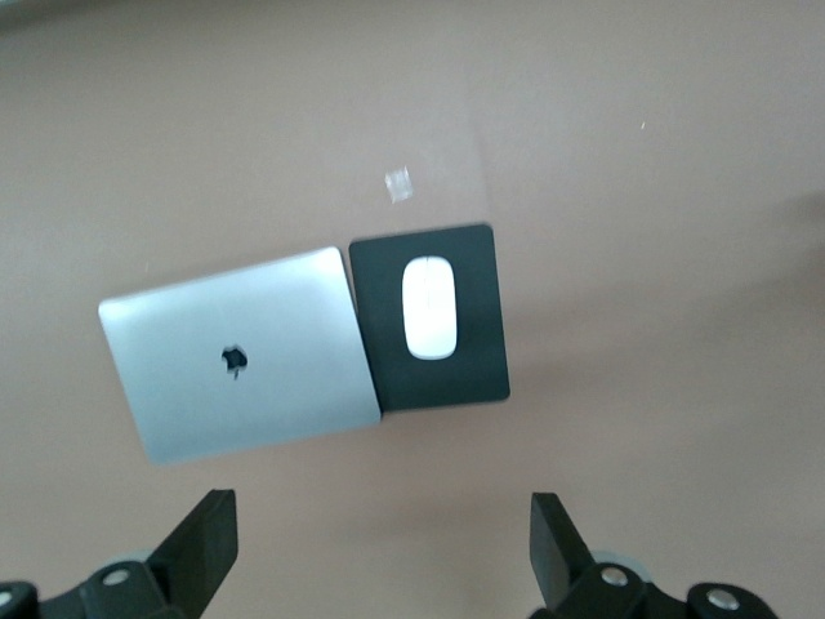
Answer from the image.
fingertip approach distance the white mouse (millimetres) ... 404
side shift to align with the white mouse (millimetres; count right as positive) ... +23
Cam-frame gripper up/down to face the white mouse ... up
